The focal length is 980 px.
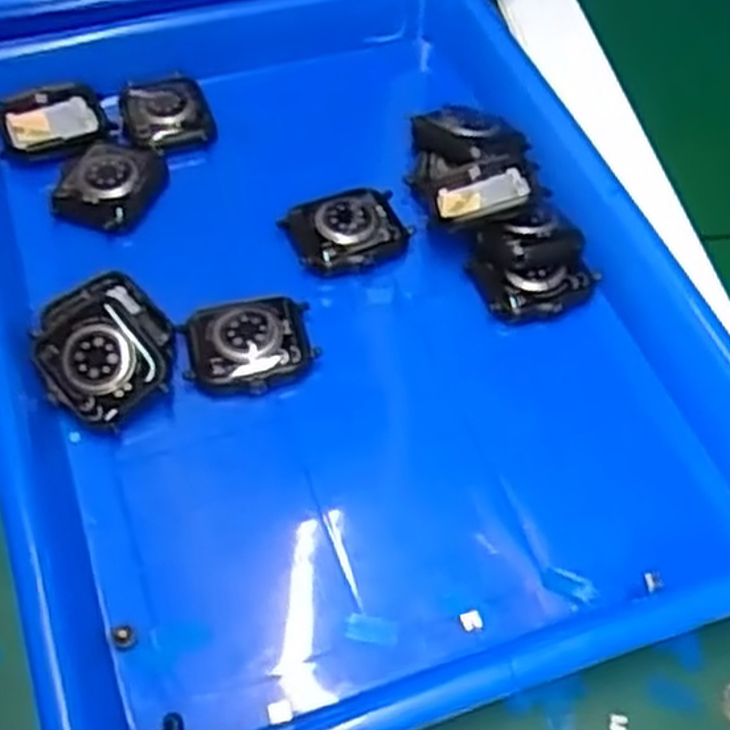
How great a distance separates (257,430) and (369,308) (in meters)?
0.070

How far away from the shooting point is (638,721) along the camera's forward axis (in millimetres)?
294

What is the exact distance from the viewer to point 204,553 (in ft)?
1.060

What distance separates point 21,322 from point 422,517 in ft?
0.534

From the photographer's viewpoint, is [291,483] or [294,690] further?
[291,483]

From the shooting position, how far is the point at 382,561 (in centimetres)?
32.1

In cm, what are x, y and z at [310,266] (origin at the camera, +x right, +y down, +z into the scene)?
(-2.2, -3.9, 39.3)

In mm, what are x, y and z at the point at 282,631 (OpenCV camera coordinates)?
(-26, 83, 305)

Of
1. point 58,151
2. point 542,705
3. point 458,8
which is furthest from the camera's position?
point 458,8

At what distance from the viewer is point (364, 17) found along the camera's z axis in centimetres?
47.3

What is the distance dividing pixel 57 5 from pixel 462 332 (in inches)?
9.51

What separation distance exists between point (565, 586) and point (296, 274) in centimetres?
16.3

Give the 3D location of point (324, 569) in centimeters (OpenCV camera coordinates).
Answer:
(-1.3, 6.6, 31.7)

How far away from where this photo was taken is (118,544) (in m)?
0.324

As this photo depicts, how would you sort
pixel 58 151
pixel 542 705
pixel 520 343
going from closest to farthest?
pixel 542 705
pixel 520 343
pixel 58 151

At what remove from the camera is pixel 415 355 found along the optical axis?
37.4cm

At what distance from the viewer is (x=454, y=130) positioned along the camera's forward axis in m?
0.421

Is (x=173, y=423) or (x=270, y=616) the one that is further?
(x=173, y=423)

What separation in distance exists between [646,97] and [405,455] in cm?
84.2

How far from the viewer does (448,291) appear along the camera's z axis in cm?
38.9

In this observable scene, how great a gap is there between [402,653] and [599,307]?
162 mm

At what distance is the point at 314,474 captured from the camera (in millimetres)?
346

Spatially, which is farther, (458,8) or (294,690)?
(458,8)
